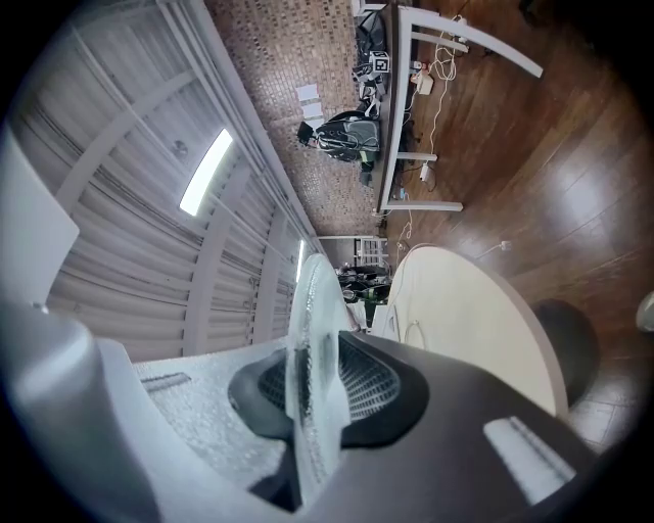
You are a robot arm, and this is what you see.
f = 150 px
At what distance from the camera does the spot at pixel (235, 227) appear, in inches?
90.0 in
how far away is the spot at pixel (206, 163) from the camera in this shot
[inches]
43.2 in
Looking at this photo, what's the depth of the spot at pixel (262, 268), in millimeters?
3006 mm
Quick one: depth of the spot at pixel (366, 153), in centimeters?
74.2 cm
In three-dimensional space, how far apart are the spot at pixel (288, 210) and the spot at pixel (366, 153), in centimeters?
302.5 cm
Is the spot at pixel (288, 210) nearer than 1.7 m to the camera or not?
no
